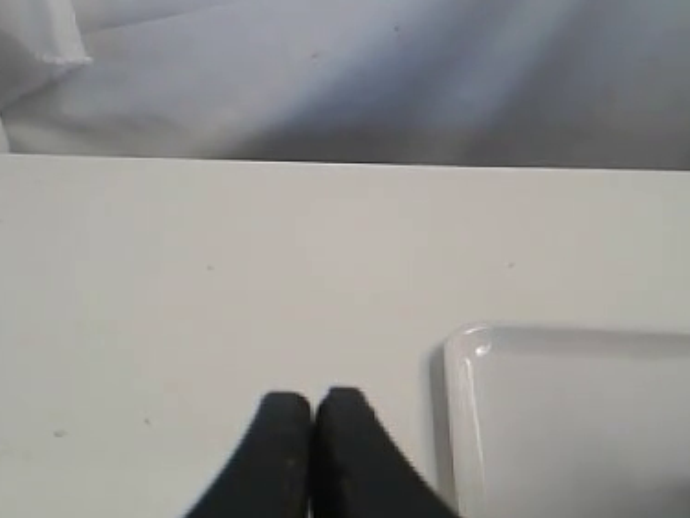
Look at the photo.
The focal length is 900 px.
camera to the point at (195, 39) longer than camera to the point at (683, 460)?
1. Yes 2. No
1
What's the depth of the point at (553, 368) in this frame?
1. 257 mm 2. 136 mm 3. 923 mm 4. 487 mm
4
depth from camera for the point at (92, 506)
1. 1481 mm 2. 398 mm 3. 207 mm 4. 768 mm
2
